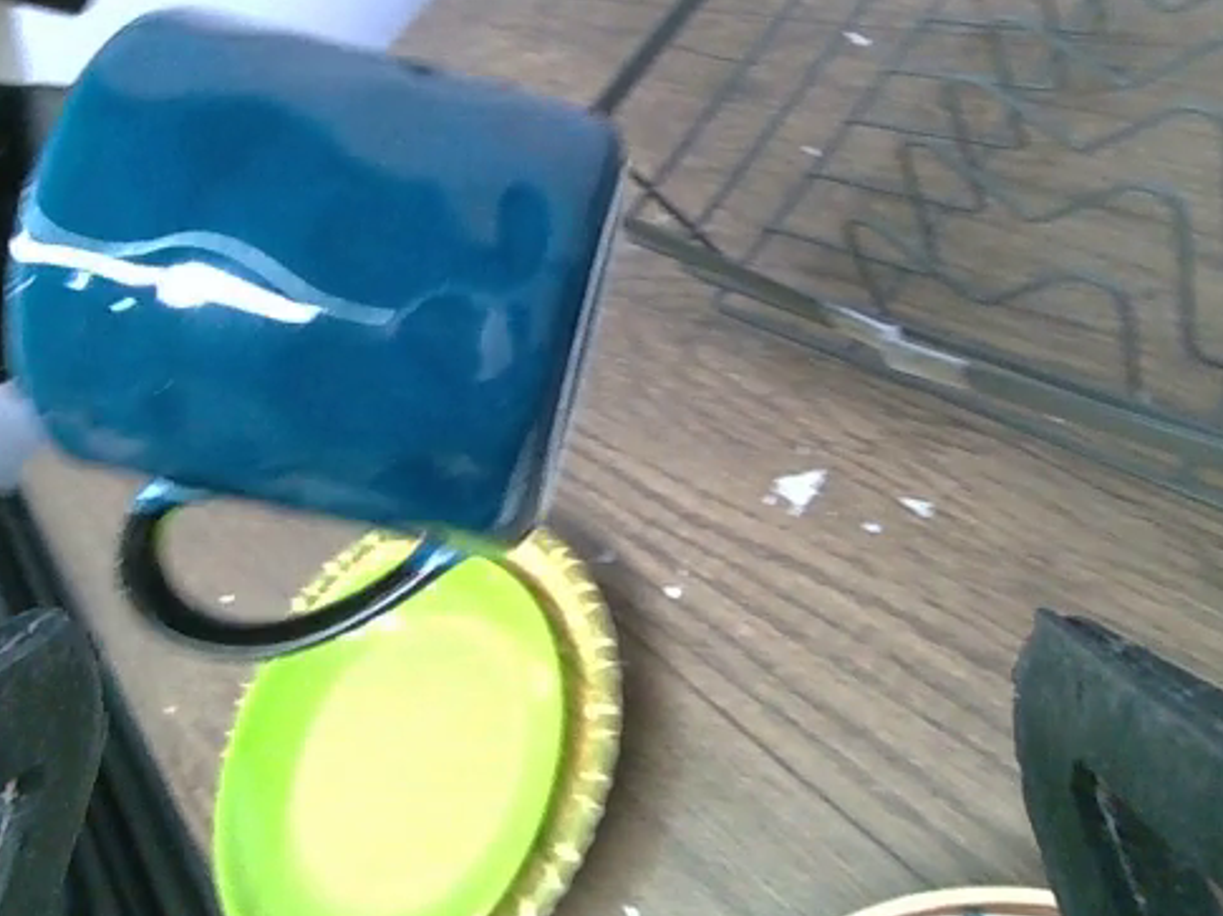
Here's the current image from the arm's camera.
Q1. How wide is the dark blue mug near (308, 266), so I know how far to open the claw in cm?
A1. 8.7

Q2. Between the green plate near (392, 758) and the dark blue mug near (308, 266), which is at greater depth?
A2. green plate

